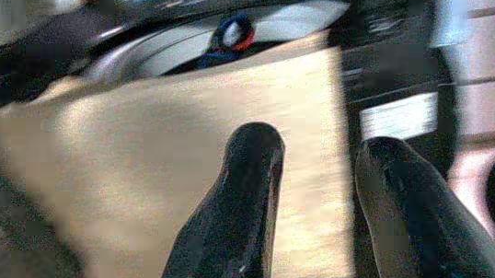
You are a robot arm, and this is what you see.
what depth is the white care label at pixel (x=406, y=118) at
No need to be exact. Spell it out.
Thirty-three centimetres
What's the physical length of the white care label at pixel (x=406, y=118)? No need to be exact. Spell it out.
Seven centimetres
